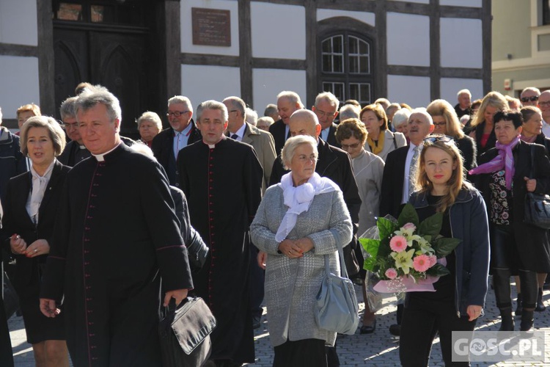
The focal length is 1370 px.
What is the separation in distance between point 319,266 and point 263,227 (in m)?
0.52

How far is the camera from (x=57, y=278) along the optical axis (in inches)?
288

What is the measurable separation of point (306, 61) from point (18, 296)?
614 inches

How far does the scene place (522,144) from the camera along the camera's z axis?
12.5m

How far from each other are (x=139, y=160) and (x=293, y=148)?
1.98 meters

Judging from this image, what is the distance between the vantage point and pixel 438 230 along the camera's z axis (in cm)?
818

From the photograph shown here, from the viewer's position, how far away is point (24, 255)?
8941 mm

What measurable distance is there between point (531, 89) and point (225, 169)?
800 centimetres

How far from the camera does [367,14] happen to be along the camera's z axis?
1006 inches

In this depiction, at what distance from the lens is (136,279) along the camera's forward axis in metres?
7.00

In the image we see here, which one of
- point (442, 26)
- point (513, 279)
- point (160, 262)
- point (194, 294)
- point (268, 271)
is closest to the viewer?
point (160, 262)

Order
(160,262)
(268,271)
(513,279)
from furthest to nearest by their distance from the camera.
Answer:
(513,279), (268,271), (160,262)

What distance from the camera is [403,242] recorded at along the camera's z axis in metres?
8.20

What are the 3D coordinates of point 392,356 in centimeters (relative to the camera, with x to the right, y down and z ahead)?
(95, 139, 1096)

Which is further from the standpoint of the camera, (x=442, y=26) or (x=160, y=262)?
(x=442, y=26)

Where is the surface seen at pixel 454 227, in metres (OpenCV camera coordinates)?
(1.07, 0.26, 8.17)

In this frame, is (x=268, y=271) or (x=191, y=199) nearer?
(x=268, y=271)

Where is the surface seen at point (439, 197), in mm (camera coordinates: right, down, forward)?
(1011, 88, 8382)

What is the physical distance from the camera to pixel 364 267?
8.76 metres

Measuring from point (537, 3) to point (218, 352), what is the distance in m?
29.6

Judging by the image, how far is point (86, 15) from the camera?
825 inches

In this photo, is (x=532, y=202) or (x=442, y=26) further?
(x=442, y=26)

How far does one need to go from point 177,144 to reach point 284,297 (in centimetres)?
509
